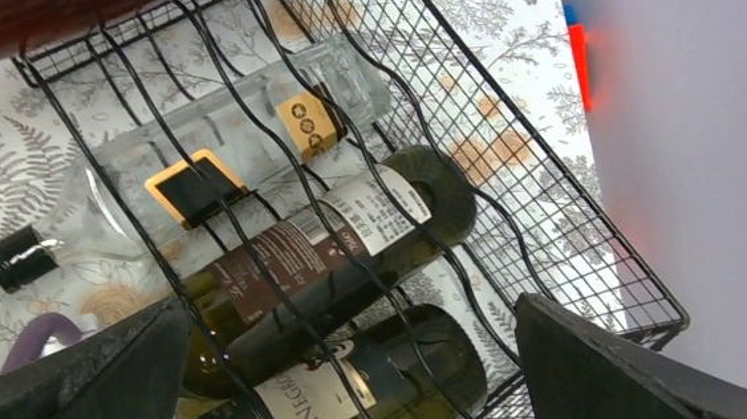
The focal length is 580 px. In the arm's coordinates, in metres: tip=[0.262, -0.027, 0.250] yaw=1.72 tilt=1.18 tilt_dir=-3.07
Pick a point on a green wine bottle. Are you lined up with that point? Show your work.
Green wine bottle: pixel (260, 334)
Spot straight below the gripper: (301, 362)
Error right in the picture ~ -0.022 m
Error up in the picture ~ 0.013 m
Picture right, in the arm's axes = (cos(yaw), sin(yaw)) = (cos(1.72), sin(1.72)) = (-0.149, 0.989)
Picture up, in the arm's axes = (-sin(yaw), cos(yaw)) = (-0.989, -0.149)
Move = error right * picture right + error up * picture up = -0.022 * (-0.149, 0.989) + 0.013 * (-0.989, -0.149) = (-0.010, -0.024) m
Target = tip + move = (0.262, -0.027) + (-0.010, -0.024) = (0.252, -0.051) m
Length of the move = sqrt((-0.010)**2 + (-0.024)**2) = 0.026 m
Lined up (within 0.02 m)? 0.026 >= 0.02, so no
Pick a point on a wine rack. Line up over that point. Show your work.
Wine rack: pixel (593, 281)
Spot straight below the gripper: (301, 362)
Error right in the picture ~ 0.230 m
Error up in the picture ~ 0.070 m
Picture right, in the arm's axes = (cos(yaw), sin(yaw)) = (cos(1.72), sin(1.72)) = (-0.149, 0.989)
Picture up, in the arm's axes = (-sin(yaw), cos(yaw)) = (-0.989, -0.149)
Move = error right * picture right + error up * picture up = 0.230 * (-0.149, 0.989) + 0.070 * (-0.989, -0.149) = (-0.104, 0.217) m
Target = tip + move = (0.262, -0.027) + (-0.104, 0.217) = (0.158, 0.190) m
Length of the move = sqrt((-0.104)**2 + 0.217**2) = 0.241 m
Already lined up (within 0.02 m)? 0.241 >= 0.02, so no
